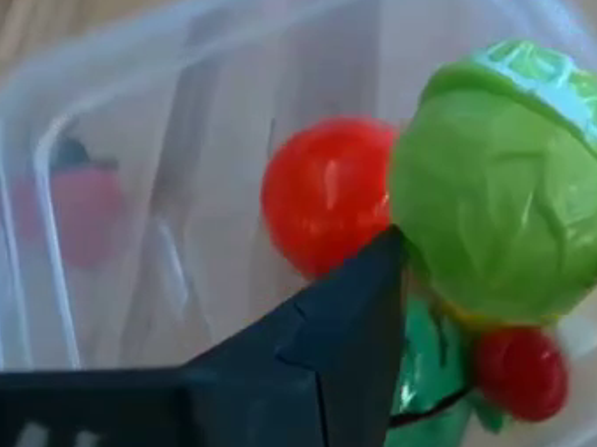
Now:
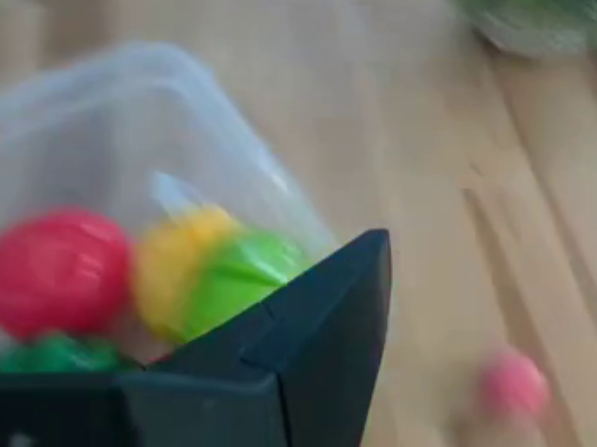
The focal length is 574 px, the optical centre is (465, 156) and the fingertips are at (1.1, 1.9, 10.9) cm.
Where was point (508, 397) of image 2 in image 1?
out of view
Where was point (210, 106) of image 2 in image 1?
out of view
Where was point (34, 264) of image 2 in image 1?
[314, 180]
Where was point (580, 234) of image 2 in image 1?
out of view
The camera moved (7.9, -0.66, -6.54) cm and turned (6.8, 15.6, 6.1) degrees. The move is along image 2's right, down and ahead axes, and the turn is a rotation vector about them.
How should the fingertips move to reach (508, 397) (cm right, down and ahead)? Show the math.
In image 1: out of view, so can't triangulate
Estimated depth ≈ 24.4 cm
Right of the camera = (x − centre x) × depth / focal length = (508 − 465) × 24.4 / 574 = 1.8 cm
Down from the camera = (y − centre y) × depth / focal length = (397 − 156) × 24.4 / 574 = 10.2 cm
Offset = (right, down, depth) − fingertips = (1.8, 10.2, 24.4) − (1.1, 1.9, 10.9) = (0.7, 8.3, 13.5) cm
Between the fingers? no
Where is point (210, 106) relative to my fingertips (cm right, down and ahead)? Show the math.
In image 1: out of view, so can't triangulate
Estimated depth ≈ 31.3 cm
Right of the camera = (x − centre x) × depth / focal length = (210 − 465) × 31.3 / 574 = -13.9 cm
Down from the camera = (y − centre y) × depth / focal length = (106 − 156) × 31.3 / 574 = -2.7 cm
Offset = (right, down, depth) − fingertips = (-13.9, -2.7, 31.3) − (1.1, 1.9, 10.9) = (-15.0, -4.6, 20.4) cm
Between the fingers? no
